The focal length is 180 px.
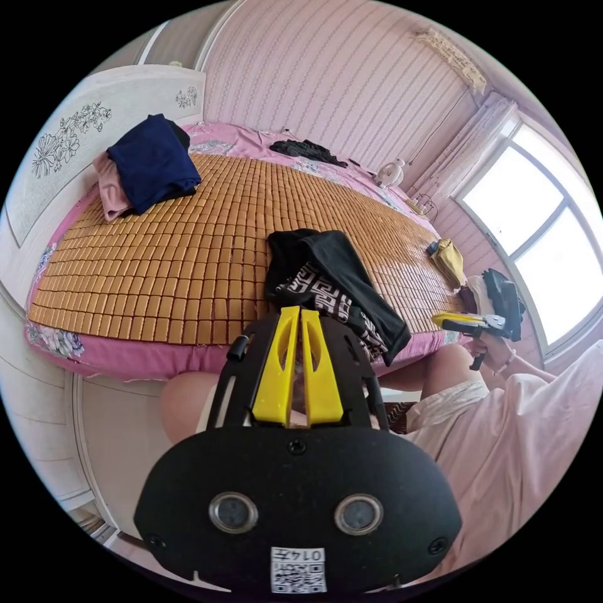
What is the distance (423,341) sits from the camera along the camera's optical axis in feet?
1.601

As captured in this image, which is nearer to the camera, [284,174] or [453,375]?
[453,375]

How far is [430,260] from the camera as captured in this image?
0.830m

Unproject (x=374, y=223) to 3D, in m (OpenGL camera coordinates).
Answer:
(0.332, 0.393, -0.737)

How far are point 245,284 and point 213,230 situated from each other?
17.7 centimetres

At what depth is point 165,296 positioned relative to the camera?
263 millimetres

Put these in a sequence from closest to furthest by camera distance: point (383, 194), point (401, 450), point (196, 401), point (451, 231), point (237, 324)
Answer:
point (401, 450) < point (196, 401) < point (237, 324) < point (383, 194) < point (451, 231)

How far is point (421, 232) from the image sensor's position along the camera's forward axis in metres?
1.060

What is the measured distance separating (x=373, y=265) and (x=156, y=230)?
62.9 centimetres

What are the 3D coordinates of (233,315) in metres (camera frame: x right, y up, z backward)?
(-0.121, -0.015, -0.295)

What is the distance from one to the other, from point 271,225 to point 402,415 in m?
0.615

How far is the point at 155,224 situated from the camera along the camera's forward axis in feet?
1.038

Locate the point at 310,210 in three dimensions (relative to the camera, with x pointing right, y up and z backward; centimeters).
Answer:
(2.6, 34.2, -56.9)

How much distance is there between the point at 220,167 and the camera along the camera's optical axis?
0.540 meters

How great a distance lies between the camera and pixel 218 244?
0.353 m

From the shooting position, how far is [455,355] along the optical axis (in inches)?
17.73

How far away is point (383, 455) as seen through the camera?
0.137 ft

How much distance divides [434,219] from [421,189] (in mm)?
477

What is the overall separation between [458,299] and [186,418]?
1211 mm

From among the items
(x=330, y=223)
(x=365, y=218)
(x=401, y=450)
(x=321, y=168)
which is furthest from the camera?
(x=321, y=168)

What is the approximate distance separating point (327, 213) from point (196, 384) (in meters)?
0.651

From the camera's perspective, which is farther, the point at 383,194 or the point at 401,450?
the point at 383,194

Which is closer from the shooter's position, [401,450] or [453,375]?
[401,450]
